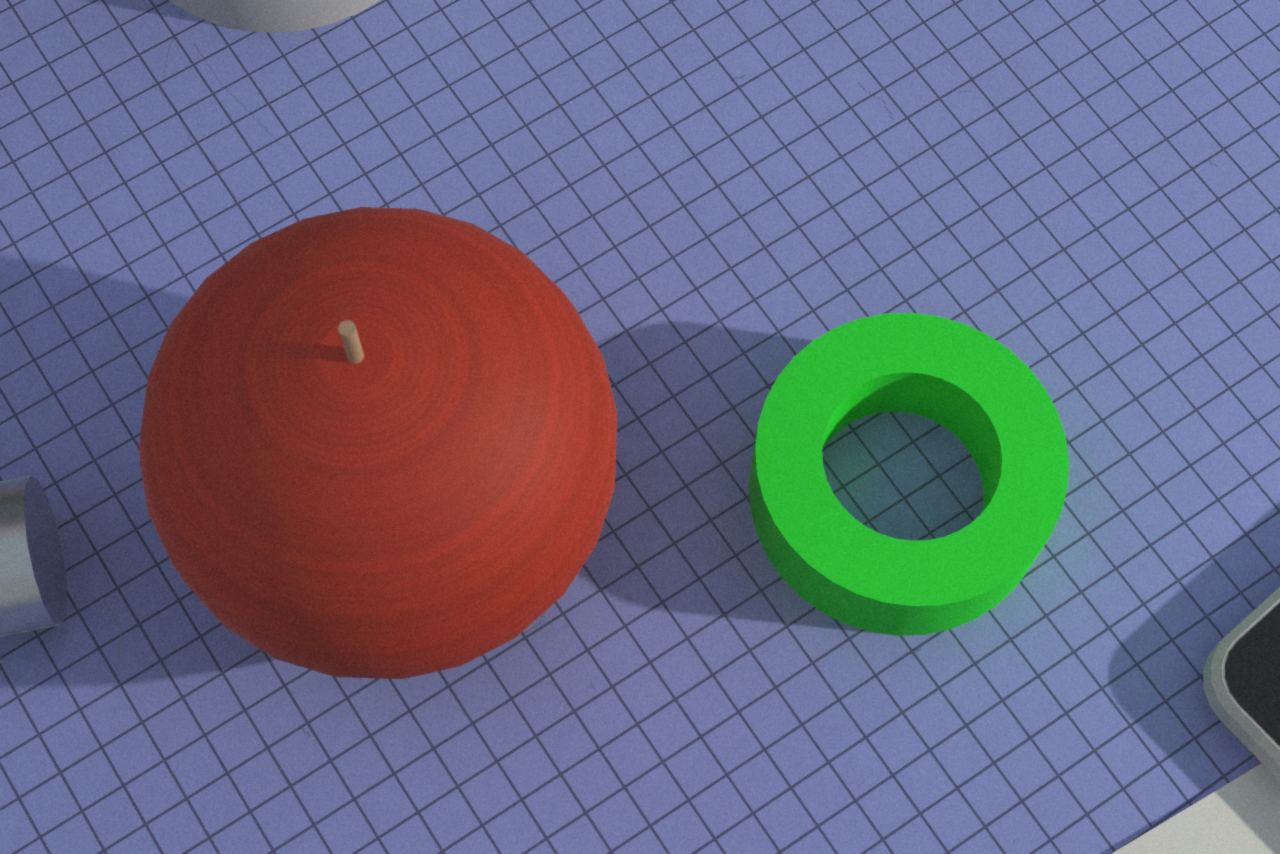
Prompt: How far from the camera would you say pixel x=929, y=398 is?
1) 366mm
2) 642mm
3) 1126mm
4) 1974mm
Response: 1

Prompt: As seen in the photo, which lies farther from the camera: pixel x=463, y=269 or pixel x=142, y=109?
1) pixel x=142, y=109
2) pixel x=463, y=269
Response: 1

Prompt: What's the camera's distance to pixel x=8, y=762?
1) 2157mm
2) 348mm
3) 1175mm
4) 640mm
Response: 2

Prompt: Depth of pixel x=270, y=749 from the viewer?
1) 111mm
2) 62mm
3) 197mm
4) 350mm
Response: 4

Prompt: Let me know the depth of pixel x=161, y=514.
1) 604mm
2) 161mm
3) 312mm
Response: 3

